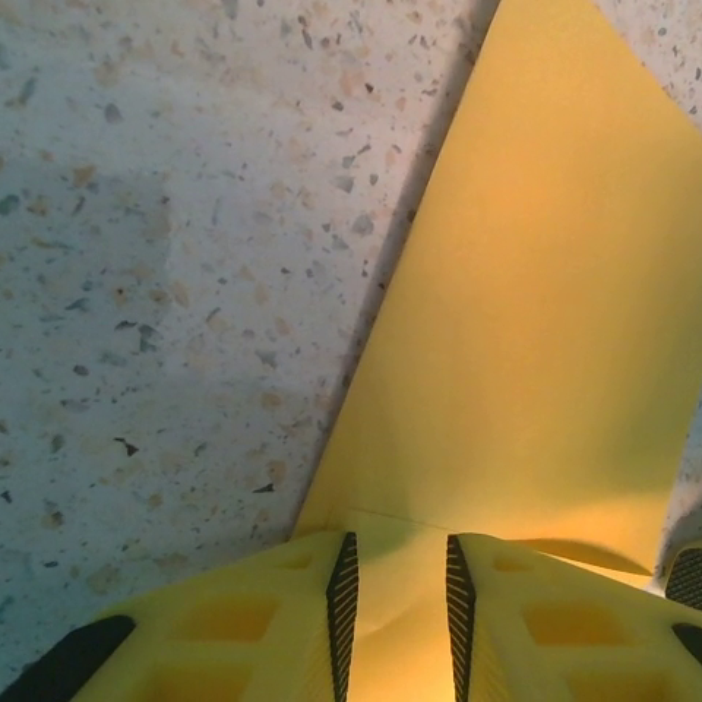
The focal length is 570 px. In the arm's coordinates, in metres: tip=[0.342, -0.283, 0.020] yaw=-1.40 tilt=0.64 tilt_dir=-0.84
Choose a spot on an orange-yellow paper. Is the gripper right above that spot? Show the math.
Orange-yellow paper: pixel (519, 402)
Where the gripper would land: (377, 539)
Offset right in the image: about 0.032 m
Offset up in the image: about 0.020 m
Image right, in the arm's axes = (cos(yaw), sin(yaw)) = (cos(-1.40), sin(-1.40)) = (0.170, -0.985)
Image up, in the arm's axes = (-sin(yaw), cos(yaw)) = (0.985, 0.170)
Move = offset right * image right + offset up * image up = 0.032 * (0.170, -0.985) + 0.020 * (0.985, 0.170) = (0.025, -0.028) m
Goal = tip + move = (0.342, -0.283) + (0.025, -0.028) = (0.367, -0.311) m
Length of the move = sqrt(0.025^2 + (-0.028)^2) = 0.038 m
Lined up (within 0.02 m)? 0.038 >= 0.02, so no
